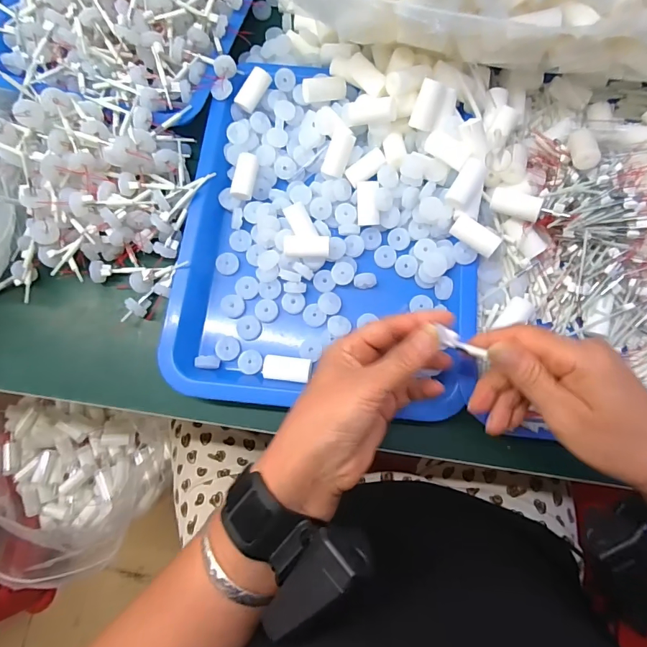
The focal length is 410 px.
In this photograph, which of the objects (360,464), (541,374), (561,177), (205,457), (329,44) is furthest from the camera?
(205,457)

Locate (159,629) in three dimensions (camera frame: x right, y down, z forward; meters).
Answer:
(-0.093, 0.174, 0.257)

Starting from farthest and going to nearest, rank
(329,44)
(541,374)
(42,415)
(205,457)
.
(42,415)
(205,457)
(329,44)
(541,374)

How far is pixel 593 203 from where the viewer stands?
1.083 feet

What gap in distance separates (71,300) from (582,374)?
42.8cm

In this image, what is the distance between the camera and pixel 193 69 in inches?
15.08

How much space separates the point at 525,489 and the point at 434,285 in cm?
30.8

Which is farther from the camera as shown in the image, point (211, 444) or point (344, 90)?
point (211, 444)

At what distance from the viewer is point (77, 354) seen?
0.39m

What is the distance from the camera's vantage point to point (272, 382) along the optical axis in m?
0.36

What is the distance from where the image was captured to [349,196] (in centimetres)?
38.4

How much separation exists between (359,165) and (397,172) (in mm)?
38

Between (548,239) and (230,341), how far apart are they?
305mm

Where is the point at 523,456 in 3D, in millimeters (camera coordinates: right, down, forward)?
(179, 117, 369)

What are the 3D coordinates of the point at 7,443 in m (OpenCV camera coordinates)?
(-0.520, 0.194, 0.722)

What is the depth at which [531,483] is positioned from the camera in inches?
20.06

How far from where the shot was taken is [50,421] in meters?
0.70

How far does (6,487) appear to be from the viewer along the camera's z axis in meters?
0.70

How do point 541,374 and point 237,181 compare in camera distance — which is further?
point 237,181

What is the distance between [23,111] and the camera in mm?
332

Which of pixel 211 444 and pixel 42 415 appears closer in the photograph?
pixel 211 444

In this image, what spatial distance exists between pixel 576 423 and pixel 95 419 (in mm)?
713

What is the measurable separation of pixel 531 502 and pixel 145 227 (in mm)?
522
